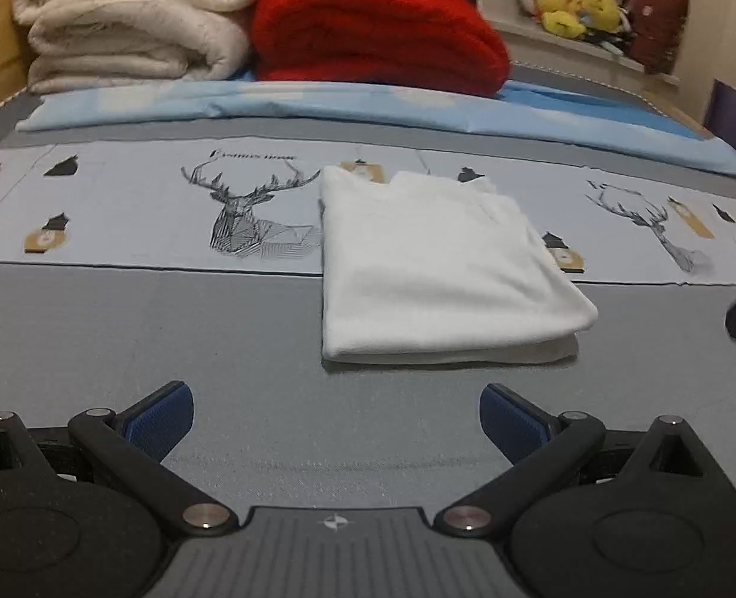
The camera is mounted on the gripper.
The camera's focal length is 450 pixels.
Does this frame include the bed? Yes
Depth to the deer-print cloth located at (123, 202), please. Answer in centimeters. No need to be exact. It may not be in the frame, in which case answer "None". 48
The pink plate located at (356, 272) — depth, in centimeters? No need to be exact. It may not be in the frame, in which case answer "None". None
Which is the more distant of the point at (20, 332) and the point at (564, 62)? point at (564, 62)
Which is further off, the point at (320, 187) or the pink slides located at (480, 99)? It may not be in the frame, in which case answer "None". None
